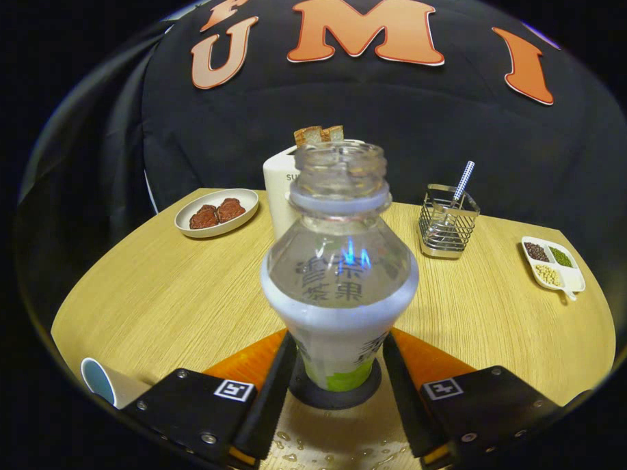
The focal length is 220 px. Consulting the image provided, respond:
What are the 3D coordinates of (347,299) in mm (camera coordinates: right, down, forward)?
(10, 24, 68)

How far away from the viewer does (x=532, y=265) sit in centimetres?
22.8

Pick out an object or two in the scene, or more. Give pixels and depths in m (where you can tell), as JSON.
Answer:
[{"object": "cup", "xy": [100, 382]}, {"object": "white toaster", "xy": [279, 191], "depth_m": 0.246}, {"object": "dark round coaster", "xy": [334, 396], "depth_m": 0.132}, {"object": "striped straw", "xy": [463, 182], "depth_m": 0.293}, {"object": "wooden table", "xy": [170, 300], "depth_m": 0.245}, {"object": "bottle", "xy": [340, 273], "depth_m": 0.069}]

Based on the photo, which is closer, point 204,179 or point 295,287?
point 295,287

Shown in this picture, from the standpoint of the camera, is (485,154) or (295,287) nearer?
(295,287)

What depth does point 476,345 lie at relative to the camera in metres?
0.161

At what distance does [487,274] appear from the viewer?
25.9 centimetres

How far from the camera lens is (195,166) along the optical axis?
2.233ft

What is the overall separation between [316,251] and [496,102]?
0.526 meters

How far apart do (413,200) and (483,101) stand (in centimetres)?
32.3

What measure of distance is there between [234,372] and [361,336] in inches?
2.58

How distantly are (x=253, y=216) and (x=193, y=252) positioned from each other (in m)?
0.155

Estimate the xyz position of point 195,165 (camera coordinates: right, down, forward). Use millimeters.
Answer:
(-425, -279, 680)

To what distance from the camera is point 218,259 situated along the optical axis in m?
0.330

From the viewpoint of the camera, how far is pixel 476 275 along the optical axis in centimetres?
25.9

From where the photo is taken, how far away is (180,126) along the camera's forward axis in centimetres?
60.8

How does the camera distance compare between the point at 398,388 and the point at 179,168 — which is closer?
the point at 398,388

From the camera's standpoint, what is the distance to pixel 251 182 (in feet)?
2.056
